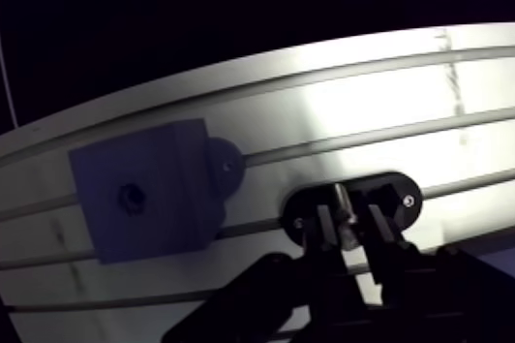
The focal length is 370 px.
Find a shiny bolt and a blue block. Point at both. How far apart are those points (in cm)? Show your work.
Shiny bolt: pixel (342, 205), depth ≈ 18.6 cm
Blue block: pixel (169, 160), depth ≈ 19.8 cm
Difference in the image plane ≈ 9.5 cm
Depth difference = 19.8 - 18.6 = 1.2 cm
Straight-line distance = sqrt(difference in the image plane^2 + depth difference^2) = sqrt(9.5^2 + 1.2^2) = 9.6 cm
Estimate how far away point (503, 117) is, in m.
0.259
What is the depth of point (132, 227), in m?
0.207
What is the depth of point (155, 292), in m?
0.293
